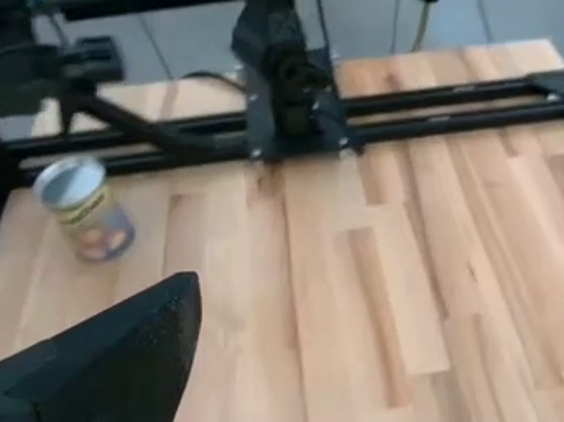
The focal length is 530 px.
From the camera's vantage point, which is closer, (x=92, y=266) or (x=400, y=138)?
(x=92, y=266)

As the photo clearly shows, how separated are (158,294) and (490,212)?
555mm

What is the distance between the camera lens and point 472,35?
232.0cm

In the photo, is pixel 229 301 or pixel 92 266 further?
pixel 92 266

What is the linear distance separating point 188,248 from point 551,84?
517 millimetres

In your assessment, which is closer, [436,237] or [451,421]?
[451,421]

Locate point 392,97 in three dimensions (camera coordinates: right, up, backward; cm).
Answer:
(15.1, 15.5, -71.7)

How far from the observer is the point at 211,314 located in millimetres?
551

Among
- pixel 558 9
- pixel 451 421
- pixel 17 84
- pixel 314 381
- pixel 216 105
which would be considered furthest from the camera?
pixel 558 9

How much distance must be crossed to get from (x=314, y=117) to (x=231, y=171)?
0.12 metres

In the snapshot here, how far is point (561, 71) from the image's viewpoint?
0.70 metres

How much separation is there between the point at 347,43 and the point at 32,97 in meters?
2.11

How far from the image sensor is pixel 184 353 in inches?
3.98

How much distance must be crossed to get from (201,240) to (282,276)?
10.6 centimetres

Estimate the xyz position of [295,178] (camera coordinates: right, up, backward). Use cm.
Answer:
(1.8, 4.0, -66.0)

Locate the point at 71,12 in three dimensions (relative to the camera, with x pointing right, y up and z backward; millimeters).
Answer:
(-341, 326, -913)

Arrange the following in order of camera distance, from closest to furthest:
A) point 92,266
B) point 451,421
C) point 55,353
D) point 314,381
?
point 55,353 < point 451,421 < point 314,381 < point 92,266

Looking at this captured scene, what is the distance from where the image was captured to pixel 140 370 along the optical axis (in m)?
0.09

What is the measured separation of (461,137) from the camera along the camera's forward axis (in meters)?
0.67

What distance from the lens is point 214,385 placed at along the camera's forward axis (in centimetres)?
50.3

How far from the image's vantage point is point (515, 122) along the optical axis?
67.0cm

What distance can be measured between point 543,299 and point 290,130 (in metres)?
0.35

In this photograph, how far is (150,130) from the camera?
2.139 feet
